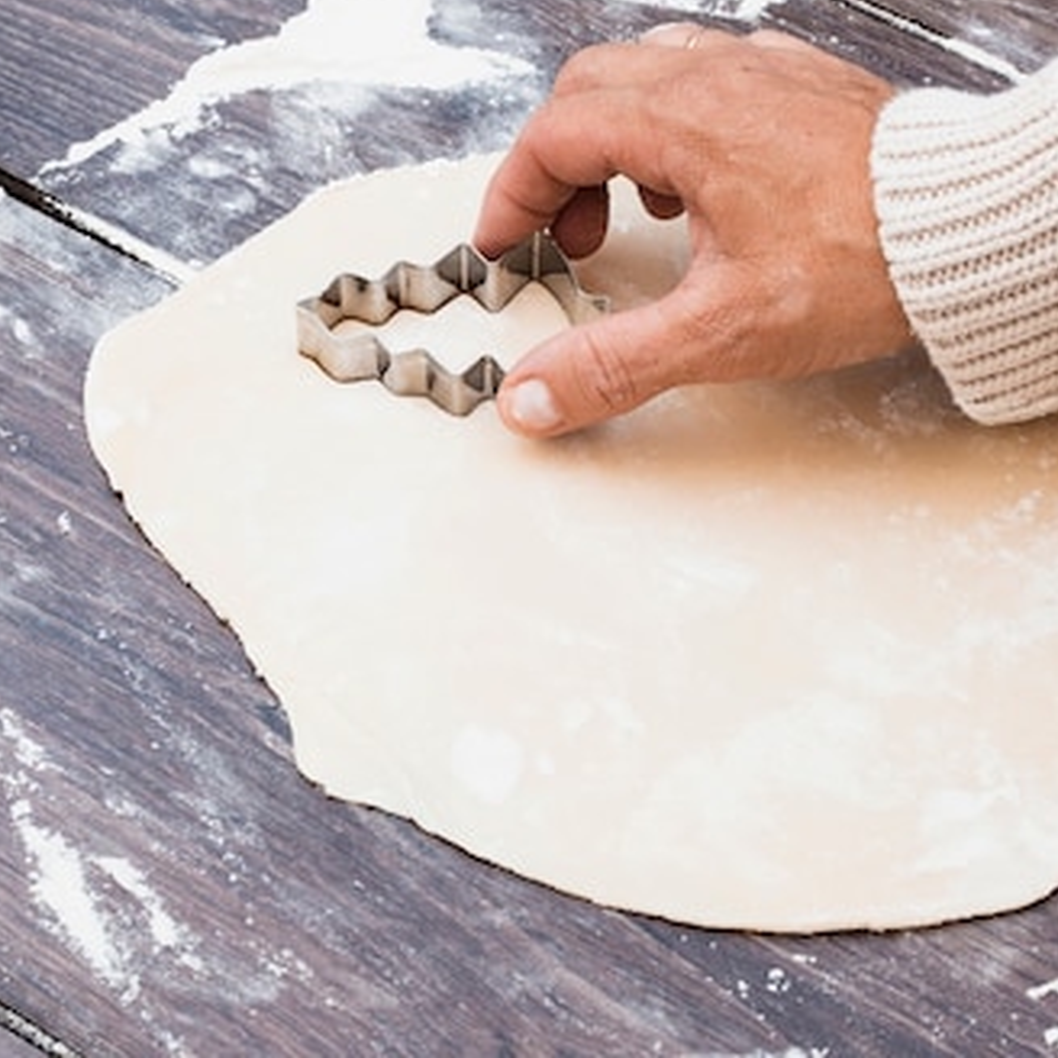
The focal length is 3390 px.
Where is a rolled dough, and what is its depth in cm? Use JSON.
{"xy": [688, 595], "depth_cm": 90.5}
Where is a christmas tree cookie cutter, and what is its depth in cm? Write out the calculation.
Position in the image: (427, 301)
Edge pixels: (301, 353), (578, 279)
Span in pixels = √((578 − 301)² + (353 − 279)²) = 287 px
Physical span ≈ 8.2 cm
Depth = focal length × physical span / span in pixels = 3390 × 8.2 / 287 = 96.9 cm
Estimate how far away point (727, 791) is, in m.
0.868
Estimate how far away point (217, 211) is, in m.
1.001
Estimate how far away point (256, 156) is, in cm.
101.7
